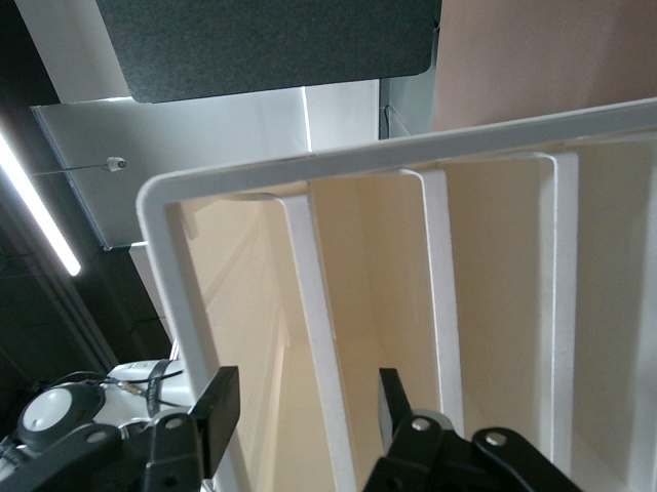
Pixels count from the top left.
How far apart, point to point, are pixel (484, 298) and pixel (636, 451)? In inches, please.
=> 5.7 in.
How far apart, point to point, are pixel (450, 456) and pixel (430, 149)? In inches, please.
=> 4.9 in.
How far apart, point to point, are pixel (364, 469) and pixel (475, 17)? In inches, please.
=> 19.2 in.
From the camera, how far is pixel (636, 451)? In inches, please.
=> 10.5 in.
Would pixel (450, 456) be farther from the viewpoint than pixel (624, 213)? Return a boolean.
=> False
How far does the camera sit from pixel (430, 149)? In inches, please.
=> 7.1 in.
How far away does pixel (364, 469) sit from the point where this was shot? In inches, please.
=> 11.5 in.
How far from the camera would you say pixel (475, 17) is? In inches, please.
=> 18.2 in.
